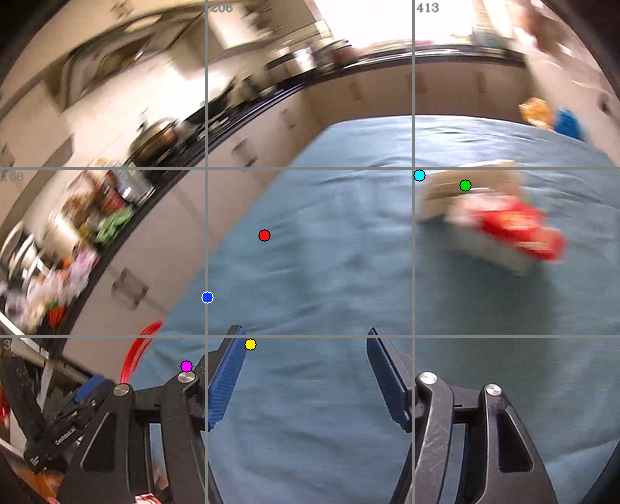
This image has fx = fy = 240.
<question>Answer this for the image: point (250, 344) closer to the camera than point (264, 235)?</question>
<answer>Yes</answer>
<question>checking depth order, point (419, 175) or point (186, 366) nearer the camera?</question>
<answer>Point (186, 366)</answer>
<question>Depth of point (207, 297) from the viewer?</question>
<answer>278mm</answer>
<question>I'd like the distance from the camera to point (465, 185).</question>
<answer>181mm</answer>
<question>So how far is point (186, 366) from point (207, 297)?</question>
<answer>91mm</answer>
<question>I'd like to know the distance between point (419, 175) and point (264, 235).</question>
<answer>222mm</answer>
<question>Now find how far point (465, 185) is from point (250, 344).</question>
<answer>256mm</answer>
